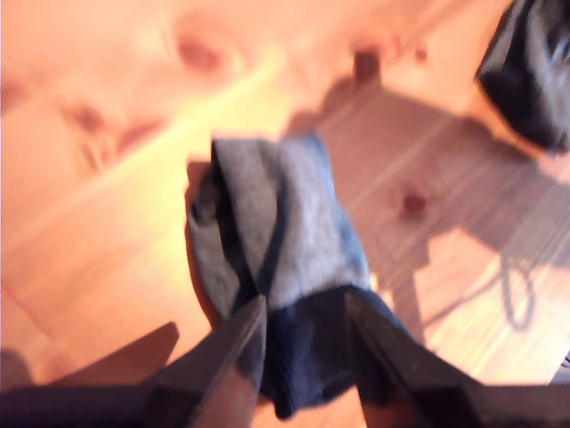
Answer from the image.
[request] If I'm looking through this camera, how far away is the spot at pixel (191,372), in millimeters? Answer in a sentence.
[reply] From the viewpoint of this photo, the spot at pixel (191,372) is 85 millimeters away.
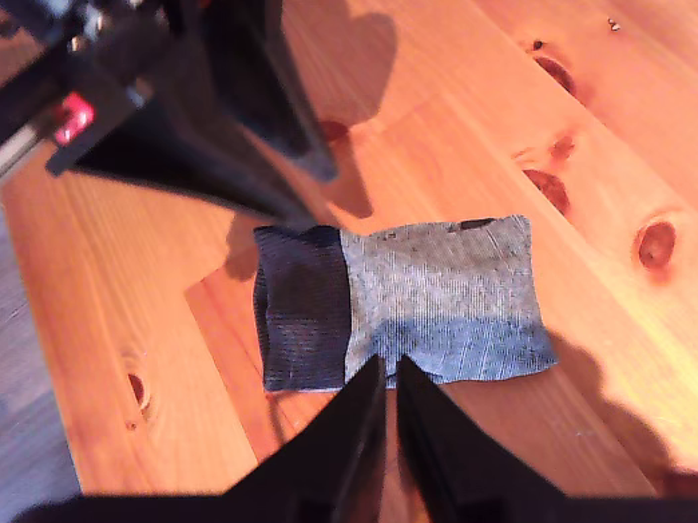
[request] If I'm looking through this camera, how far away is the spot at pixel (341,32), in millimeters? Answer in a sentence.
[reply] From the viewpoint of this photo, the spot at pixel (341,32) is 383 millimeters away.
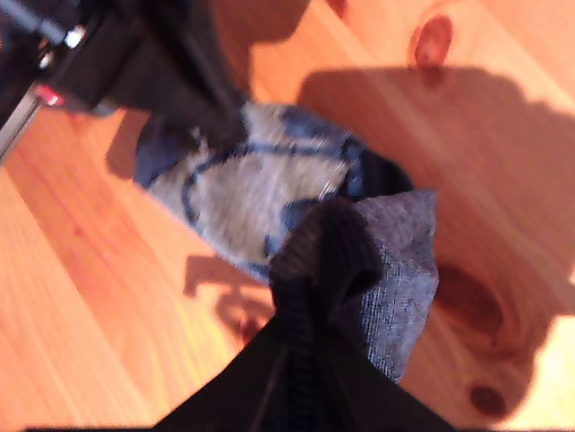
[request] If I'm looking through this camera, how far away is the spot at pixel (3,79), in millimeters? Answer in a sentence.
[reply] From the viewpoint of this photo, the spot at pixel (3,79) is 157 millimeters away.
